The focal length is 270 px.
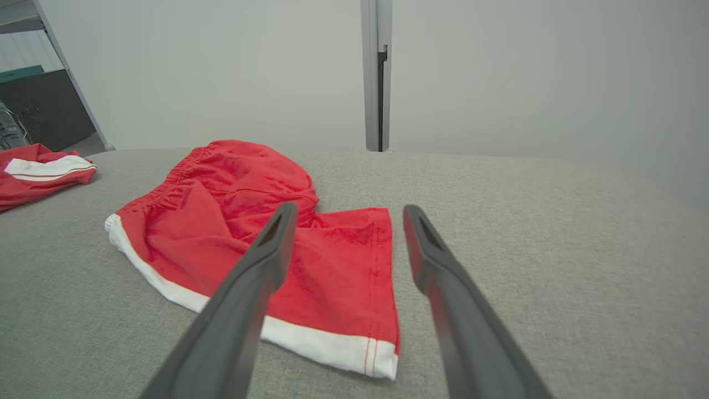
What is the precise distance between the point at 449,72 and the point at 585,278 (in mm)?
536

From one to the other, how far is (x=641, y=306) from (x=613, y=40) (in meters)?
0.60

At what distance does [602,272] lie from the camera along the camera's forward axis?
0.21 meters

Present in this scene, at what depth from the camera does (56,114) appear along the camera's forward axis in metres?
1.57

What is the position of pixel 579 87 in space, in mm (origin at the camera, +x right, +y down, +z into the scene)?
(493, -235, 571)

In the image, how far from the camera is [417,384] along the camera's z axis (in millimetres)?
158

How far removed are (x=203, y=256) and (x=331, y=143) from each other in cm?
58.7

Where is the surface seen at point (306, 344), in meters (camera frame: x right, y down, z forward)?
(-0.030, 0.095, 0.172)

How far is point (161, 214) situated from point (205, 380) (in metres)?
0.31

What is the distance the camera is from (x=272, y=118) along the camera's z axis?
77.3cm

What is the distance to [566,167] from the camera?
0.38 m

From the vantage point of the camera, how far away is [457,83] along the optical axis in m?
0.62

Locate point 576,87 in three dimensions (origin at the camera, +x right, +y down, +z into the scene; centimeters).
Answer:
(48.7, -23.6, 57.2)

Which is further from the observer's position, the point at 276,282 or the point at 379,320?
the point at 379,320

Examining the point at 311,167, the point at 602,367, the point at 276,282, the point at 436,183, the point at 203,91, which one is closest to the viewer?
the point at 276,282

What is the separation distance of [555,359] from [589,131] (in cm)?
66.4

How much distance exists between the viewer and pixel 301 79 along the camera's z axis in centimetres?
69.8

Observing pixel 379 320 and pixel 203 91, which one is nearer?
pixel 379 320

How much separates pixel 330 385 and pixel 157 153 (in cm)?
55.3

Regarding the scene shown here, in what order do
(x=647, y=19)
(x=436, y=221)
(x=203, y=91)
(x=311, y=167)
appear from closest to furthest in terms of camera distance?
(x=436, y=221) < (x=311, y=167) < (x=647, y=19) < (x=203, y=91)

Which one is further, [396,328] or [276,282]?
[396,328]

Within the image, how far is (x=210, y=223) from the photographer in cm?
24.9

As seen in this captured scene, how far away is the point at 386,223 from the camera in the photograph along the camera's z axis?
24.7cm
